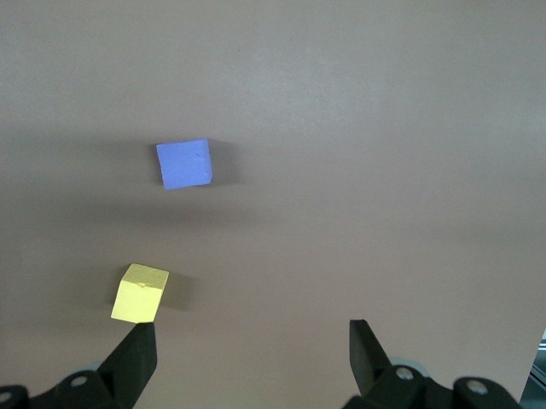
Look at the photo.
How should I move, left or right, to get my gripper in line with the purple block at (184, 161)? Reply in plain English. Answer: To center on the purple block at (184, 161), the arm must translate left.
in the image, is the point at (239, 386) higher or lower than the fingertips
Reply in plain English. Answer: In the image, the point at (239, 386) appears lower than the fingertips.
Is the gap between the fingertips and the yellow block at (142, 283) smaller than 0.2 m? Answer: Nope
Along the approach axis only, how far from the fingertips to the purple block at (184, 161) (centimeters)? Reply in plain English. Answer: The axial distance from the jaws to the purple block at (184, 161) is 28 cm.
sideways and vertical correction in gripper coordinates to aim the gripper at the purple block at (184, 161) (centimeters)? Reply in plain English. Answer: The sideways and vertical offset from the gripper's axis to the purple block at (184, 161) is 10 cm left and 9 cm up.
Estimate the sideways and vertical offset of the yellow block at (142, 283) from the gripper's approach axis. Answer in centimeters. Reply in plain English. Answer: Aligning the claw with the yellow block at (142, 283) in the gripper's frame takes 18 cm left and 9 cm down.
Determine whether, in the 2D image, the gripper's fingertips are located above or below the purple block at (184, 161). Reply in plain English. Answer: The gripper's fingertips appear below the purple block at (184, 161) in the 2D image.
